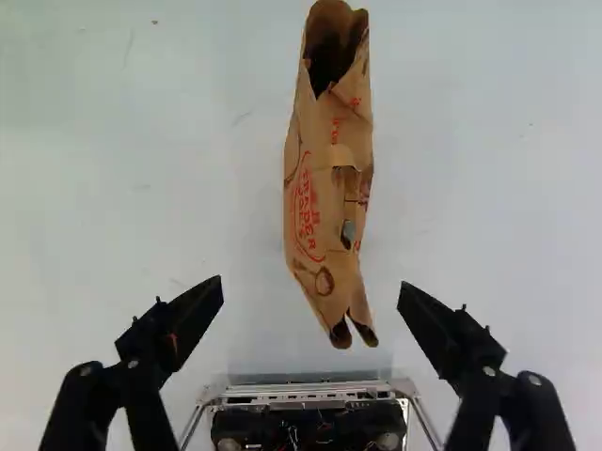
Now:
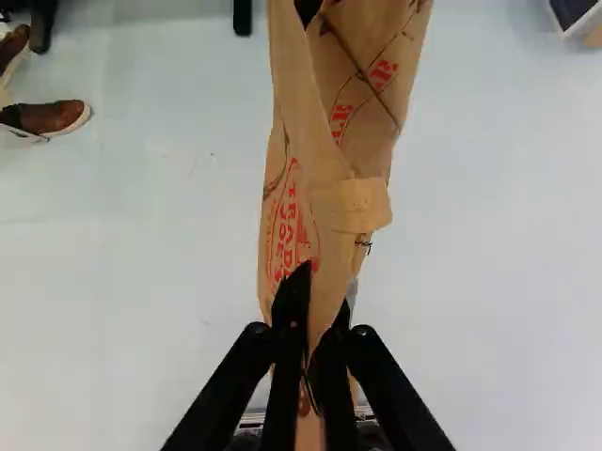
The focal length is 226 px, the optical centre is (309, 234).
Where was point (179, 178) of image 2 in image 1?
[104, 66]
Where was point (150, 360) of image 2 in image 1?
[113, 325]
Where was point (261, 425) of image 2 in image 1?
[253, 398]
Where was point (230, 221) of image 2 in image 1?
[193, 140]
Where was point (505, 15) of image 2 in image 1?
out of view
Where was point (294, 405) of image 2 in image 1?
on the gripper
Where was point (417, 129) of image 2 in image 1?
out of view
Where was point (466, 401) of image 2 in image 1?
hidden
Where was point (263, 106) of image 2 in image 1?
out of view
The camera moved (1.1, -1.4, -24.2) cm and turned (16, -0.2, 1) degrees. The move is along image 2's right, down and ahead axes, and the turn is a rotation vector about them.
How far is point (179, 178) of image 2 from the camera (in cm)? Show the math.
Match in image 1: (104, 66)
Lens distortion: too large to triangulate
Depth ~ 81.0 cm
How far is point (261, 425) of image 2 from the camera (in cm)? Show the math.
Match in image 1: (253, 398)
Lens distortion: small
Corrected for the turn = (253, 398) rotated by (-16, 0.2, -1) degrees = (241, 524)
Disparity in y = 524 - 425 = 99 px
Pixels from centre = 524 - 234 = 290 px
Depth = (focal length * move down - pixels from centre * move ahead) / disparity = (226 * (-1.4) - 290 * (-24.2)) / 99 = (-316.4 - (-7018)) / 99 = 6701.6 / 99 = 67.7 cm
